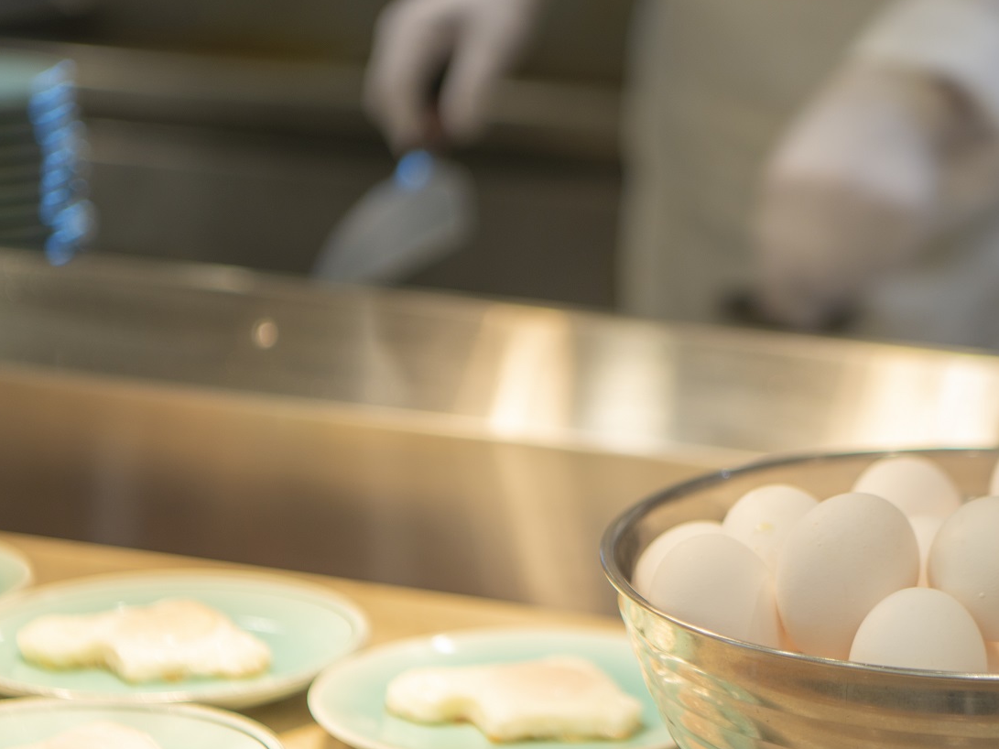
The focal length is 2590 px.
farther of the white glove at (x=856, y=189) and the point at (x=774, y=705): white glove at (x=856, y=189)
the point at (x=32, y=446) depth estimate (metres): 1.27
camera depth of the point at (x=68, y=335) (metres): 1.27
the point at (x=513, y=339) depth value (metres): 1.20
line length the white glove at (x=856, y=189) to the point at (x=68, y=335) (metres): 0.48
